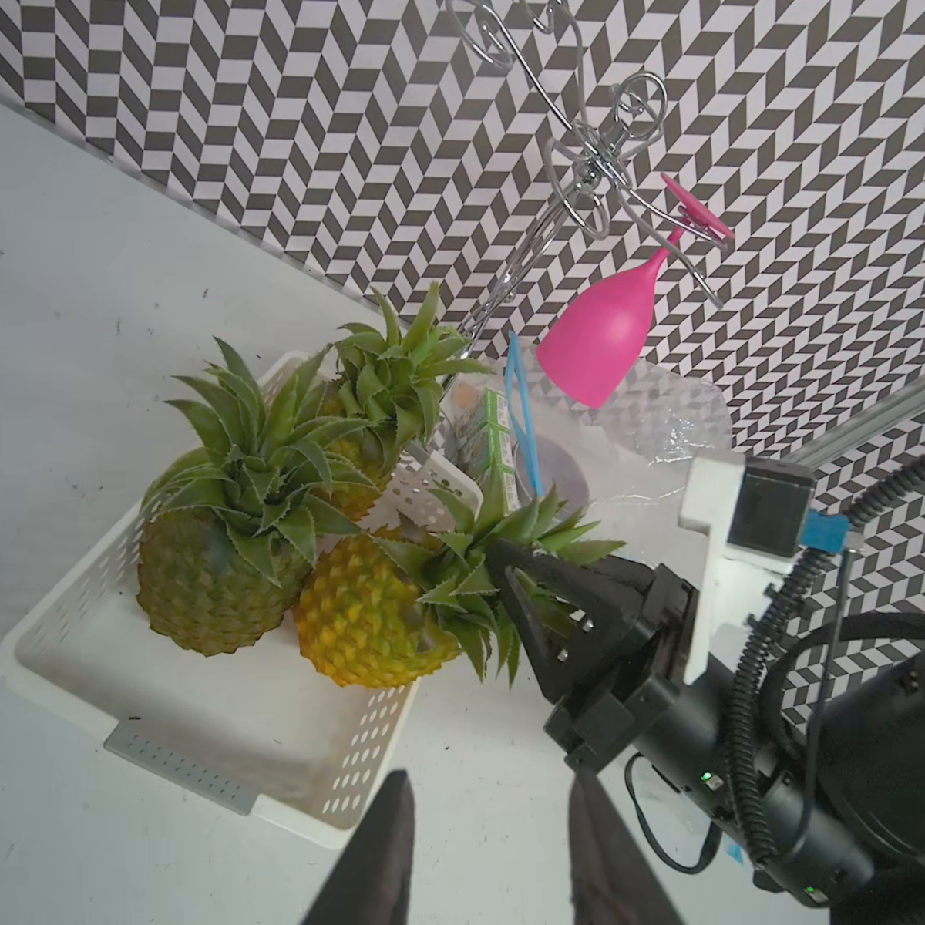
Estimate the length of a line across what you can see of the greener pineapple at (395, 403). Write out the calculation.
True span ~ 8.6 cm
Endpoints: (338, 354), (430, 433)
Apparent span = sqrt((430 - 338)**2 + (433 - 354)**2) = 121 px
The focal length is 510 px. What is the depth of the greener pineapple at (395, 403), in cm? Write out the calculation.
Depth = focal length * true span / apparent span = 510 * 8.6 / 121 = 36.2 cm
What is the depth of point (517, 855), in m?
0.432
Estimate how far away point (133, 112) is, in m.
0.530
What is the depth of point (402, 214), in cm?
61.4
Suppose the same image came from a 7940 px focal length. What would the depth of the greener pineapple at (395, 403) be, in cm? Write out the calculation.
Depth = focal length * true span / apparent span = 7940 * 8.6 / 121 = 564.3 cm
